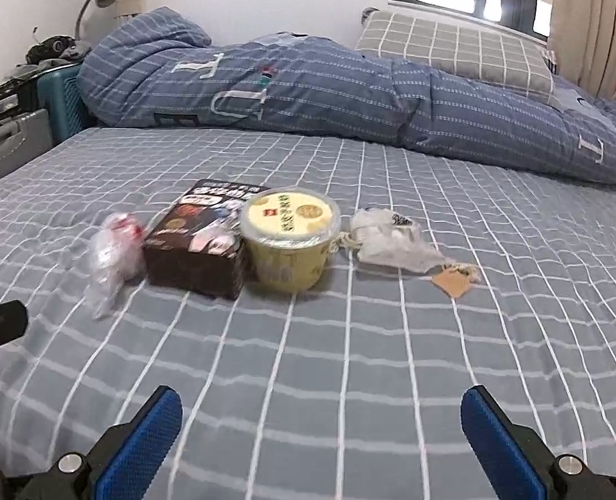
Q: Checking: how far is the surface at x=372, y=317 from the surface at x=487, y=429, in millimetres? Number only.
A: 206
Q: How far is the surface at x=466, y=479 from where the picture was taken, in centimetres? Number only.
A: 15.3
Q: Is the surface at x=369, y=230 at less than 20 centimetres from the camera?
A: No.
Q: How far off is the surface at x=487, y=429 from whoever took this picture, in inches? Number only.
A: 3.2
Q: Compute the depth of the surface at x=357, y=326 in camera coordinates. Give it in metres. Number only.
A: 0.276
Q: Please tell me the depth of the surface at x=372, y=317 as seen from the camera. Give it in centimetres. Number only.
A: 28.6
